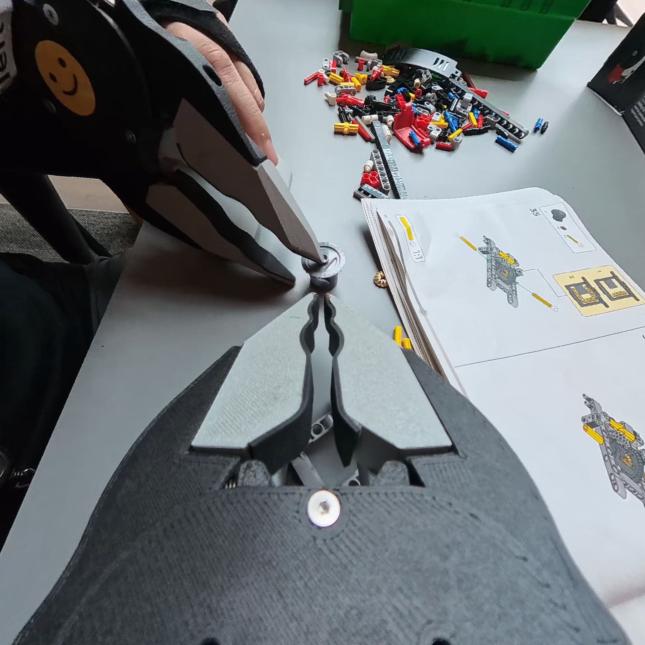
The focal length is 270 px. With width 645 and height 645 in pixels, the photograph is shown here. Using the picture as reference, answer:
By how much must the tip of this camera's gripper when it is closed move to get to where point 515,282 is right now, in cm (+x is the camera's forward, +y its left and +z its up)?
(5.7, -15.0, 1.7)

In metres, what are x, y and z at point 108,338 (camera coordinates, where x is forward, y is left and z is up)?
(0.169, 0.134, -0.010)

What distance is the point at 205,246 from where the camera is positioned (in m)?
0.177

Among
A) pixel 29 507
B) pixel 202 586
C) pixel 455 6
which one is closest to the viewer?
pixel 202 586

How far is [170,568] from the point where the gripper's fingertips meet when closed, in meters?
0.124

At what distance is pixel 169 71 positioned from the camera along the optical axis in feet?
0.378

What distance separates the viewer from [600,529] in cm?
13.3

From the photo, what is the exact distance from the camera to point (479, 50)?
1.186 feet

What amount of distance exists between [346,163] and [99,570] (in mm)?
296

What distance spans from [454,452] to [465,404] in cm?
1.6

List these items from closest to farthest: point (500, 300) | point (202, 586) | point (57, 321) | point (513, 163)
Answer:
1. point (202, 586)
2. point (500, 300)
3. point (57, 321)
4. point (513, 163)

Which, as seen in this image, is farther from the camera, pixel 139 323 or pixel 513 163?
pixel 513 163

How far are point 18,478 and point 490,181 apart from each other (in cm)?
44.3

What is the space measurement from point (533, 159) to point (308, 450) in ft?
1.184

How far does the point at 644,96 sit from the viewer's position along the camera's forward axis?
0.314 m

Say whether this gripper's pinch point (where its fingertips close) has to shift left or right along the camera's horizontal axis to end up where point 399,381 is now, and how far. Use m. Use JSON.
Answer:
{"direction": "right", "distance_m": 0.024}

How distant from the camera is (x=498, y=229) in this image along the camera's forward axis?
9.23 inches

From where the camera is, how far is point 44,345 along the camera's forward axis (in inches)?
8.54

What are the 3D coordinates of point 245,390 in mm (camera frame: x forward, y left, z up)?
(79, 22, -20)

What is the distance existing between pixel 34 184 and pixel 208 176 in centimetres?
30.2

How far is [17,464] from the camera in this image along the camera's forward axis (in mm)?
178

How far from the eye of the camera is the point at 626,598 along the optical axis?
0.125m

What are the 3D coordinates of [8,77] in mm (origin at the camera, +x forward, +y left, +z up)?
(120, 139, 109)

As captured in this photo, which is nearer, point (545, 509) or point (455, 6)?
point (545, 509)

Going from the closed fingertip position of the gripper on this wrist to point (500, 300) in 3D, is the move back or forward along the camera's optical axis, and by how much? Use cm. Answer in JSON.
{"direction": "forward", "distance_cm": 4.7}

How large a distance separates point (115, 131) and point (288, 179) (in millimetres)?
91

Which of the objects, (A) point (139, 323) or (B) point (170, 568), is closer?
(B) point (170, 568)
